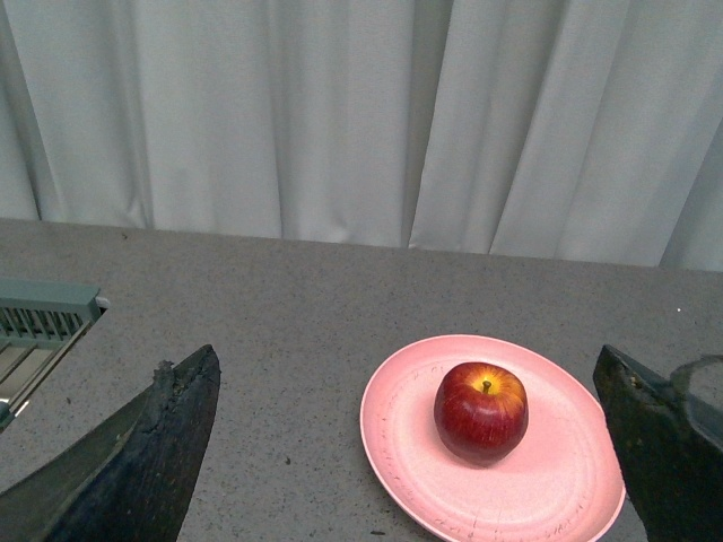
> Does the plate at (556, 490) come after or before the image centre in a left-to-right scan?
after
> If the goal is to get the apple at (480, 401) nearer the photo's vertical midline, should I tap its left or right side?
right
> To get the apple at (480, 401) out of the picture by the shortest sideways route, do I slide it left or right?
right
